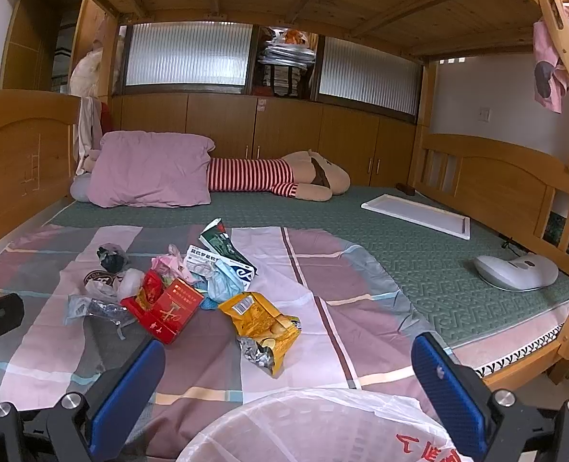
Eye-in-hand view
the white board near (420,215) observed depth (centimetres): 124.1
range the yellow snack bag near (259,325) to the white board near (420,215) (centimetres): 107.8
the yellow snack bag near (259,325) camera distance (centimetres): 40.5
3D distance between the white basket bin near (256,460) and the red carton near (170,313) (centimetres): 24.4
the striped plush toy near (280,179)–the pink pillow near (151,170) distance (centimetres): 57.0
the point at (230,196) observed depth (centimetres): 123.1
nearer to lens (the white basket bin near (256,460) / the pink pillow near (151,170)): white basket bin
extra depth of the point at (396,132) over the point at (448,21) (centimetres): 79.9
